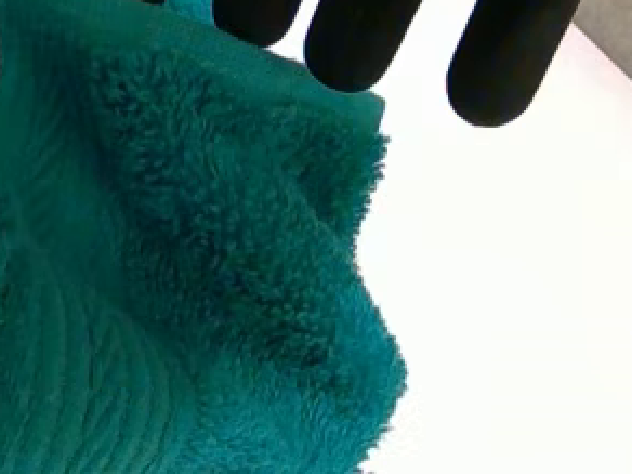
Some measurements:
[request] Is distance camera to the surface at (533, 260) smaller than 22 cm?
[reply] No
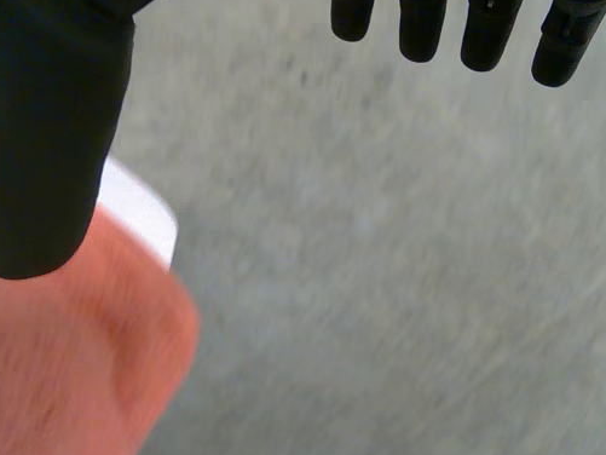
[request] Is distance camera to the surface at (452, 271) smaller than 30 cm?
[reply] No
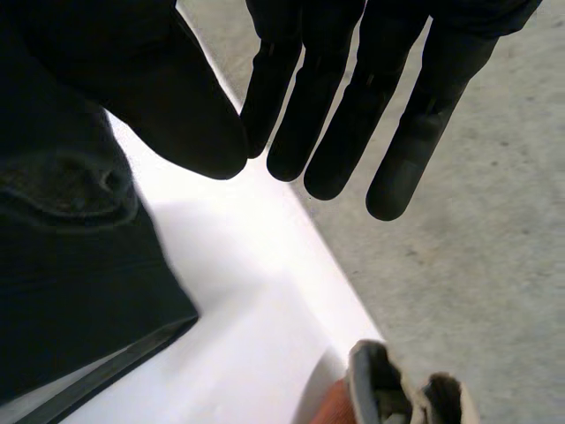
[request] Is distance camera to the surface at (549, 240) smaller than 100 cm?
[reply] Yes
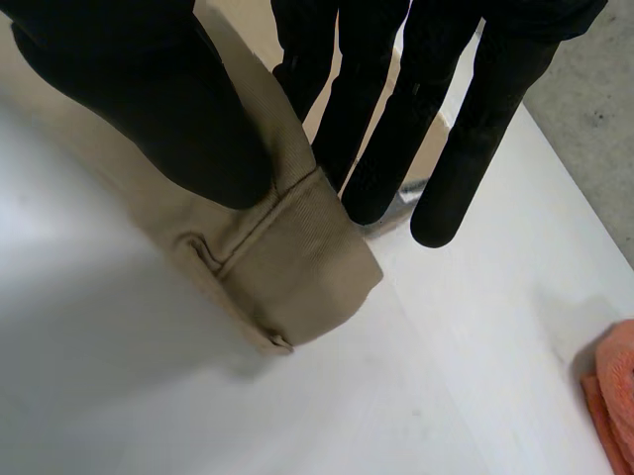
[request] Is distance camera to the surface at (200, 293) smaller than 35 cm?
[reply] Yes
